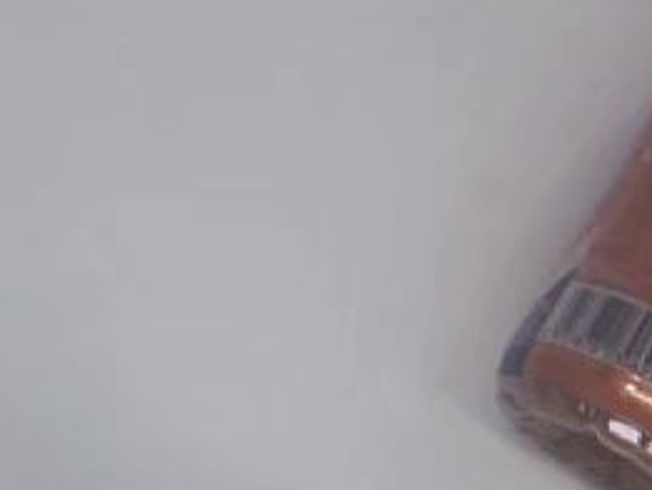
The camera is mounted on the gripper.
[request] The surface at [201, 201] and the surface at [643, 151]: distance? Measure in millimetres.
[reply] About 105 mm
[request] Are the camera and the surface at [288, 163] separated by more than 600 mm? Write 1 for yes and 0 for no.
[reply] 0
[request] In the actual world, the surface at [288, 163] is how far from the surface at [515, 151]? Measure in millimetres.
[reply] About 55 mm
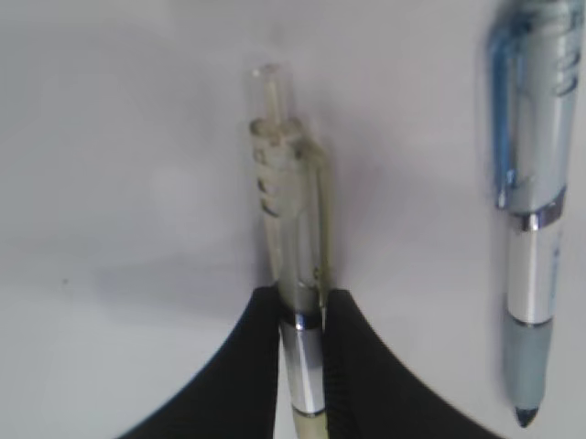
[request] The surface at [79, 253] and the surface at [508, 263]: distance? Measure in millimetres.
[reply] About 110 mm
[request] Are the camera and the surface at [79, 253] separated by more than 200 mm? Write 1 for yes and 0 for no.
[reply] 0
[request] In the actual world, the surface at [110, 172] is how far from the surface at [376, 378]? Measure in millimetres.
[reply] About 72 mm
